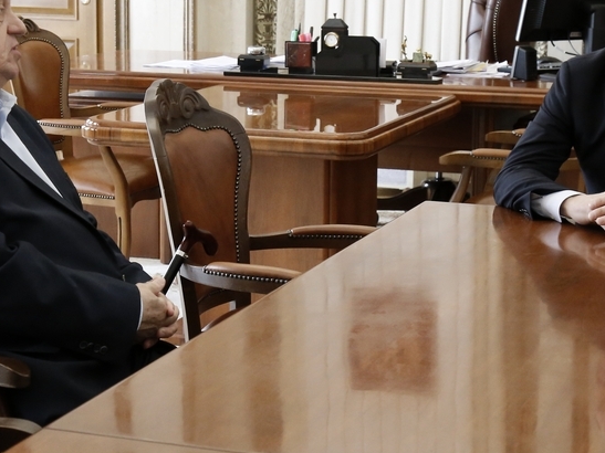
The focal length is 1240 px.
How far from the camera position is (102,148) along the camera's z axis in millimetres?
4055

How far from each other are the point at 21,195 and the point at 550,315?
980mm

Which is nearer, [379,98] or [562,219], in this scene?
[562,219]

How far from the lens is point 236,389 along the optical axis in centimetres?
159

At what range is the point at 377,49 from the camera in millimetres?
4927

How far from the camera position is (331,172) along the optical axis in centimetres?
385

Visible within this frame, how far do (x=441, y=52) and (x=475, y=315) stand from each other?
533 cm

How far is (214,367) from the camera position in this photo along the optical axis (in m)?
1.67

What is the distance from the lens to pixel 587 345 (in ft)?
5.92

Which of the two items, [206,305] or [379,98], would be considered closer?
[206,305]

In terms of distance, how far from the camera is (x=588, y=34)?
5.13 m

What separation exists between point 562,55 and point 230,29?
6.39ft

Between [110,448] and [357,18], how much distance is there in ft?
19.8

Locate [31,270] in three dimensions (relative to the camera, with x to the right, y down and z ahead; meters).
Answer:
(-0.47, 0.08, 2.14)

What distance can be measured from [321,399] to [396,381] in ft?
0.41

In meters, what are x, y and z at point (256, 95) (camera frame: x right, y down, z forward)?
(-0.17, -0.47, 4.49)

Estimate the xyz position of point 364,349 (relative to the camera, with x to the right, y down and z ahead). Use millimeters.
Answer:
(87, 173, 1766)

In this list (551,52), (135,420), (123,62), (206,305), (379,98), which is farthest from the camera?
(551,52)

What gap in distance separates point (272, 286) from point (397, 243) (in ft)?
0.91

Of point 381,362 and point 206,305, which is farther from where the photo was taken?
point 206,305

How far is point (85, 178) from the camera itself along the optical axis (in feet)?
14.5

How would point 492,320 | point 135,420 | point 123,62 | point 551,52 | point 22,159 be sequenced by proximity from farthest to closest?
1. point 551,52
2. point 123,62
3. point 22,159
4. point 492,320
5. point 135,420

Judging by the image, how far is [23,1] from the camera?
7.77 m
